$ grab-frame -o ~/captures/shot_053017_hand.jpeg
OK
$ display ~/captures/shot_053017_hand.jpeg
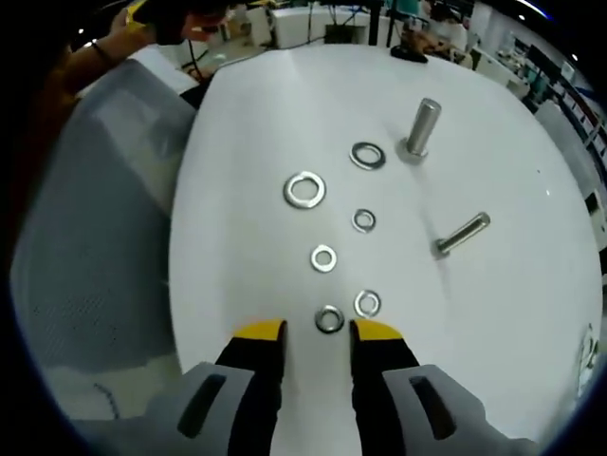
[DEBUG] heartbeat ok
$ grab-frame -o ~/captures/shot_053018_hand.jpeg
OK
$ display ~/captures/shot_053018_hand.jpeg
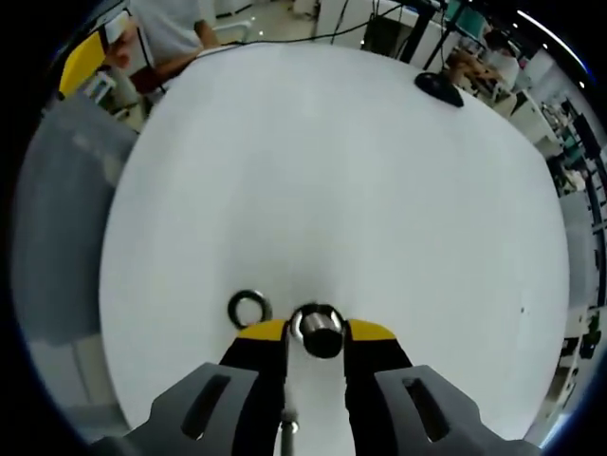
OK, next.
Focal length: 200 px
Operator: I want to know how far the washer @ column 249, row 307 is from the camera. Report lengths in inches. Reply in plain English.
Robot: The camera is 5.7 in from the washer @ column 249, row 307.
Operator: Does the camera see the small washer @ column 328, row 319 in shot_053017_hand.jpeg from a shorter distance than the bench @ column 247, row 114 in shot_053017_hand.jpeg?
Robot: yes
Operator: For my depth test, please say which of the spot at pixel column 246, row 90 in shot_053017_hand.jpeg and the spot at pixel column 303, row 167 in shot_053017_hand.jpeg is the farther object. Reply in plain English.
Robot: The spot at pixel column 246, row 90 in shot_053017_hand.jpeg.
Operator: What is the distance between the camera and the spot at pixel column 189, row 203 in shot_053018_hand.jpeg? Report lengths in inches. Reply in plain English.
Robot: Its depth is about 6.3 in.
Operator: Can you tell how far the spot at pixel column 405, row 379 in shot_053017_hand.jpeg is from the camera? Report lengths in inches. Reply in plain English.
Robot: That's 2.1 in.
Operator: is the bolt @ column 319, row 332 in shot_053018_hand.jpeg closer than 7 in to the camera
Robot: yes
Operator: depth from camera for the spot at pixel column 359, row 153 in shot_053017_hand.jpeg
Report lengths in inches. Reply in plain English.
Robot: Approximately 7.0 in.
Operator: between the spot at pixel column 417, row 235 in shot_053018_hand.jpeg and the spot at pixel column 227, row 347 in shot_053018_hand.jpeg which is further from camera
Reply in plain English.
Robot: My answer is the spot at pixel column 417, row 235 in shot_053018_hand.jpeg.
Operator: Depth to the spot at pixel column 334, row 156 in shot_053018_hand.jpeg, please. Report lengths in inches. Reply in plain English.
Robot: I'd say 7.3 in.
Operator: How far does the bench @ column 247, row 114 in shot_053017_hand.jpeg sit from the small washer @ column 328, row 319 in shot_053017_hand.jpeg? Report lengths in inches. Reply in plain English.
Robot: My estimate is 9.6 in.
